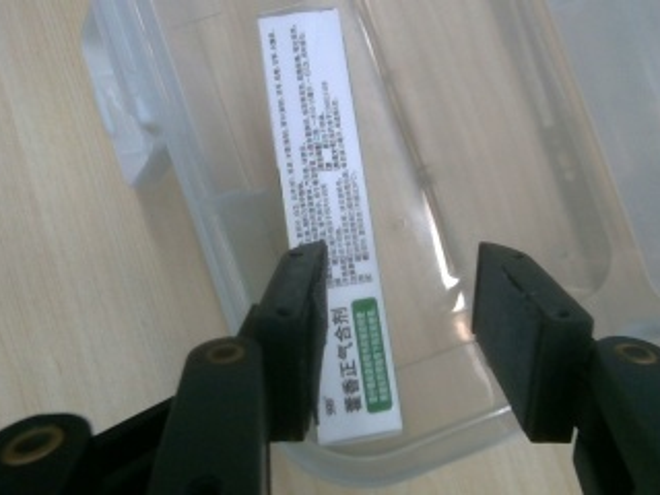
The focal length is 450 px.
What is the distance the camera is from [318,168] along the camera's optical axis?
14.3 cm

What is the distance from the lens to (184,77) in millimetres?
243

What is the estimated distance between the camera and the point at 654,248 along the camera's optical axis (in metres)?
0.235

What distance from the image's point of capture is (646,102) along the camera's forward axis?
0.775 ft

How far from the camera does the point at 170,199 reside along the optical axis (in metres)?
0.242

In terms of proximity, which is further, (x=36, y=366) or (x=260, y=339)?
(x=36, y=366)

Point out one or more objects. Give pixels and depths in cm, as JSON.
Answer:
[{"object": "white-and-green box", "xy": [331, 207], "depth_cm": 14.3}]

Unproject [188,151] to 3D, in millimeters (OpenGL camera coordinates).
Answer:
(-44, 30, -145)

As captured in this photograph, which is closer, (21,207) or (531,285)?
(531,285)

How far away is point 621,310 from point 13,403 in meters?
0.325

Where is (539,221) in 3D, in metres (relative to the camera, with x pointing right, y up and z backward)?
(0.114, 0.014, -0.237)

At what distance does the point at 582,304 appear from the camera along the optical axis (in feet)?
0.772

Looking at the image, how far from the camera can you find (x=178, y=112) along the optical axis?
14.5cm

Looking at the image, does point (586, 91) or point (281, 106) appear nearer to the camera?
point (281, 106)

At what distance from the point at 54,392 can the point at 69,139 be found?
5.21 inches

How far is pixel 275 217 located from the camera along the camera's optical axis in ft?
0.774

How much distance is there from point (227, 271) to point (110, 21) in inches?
3.43
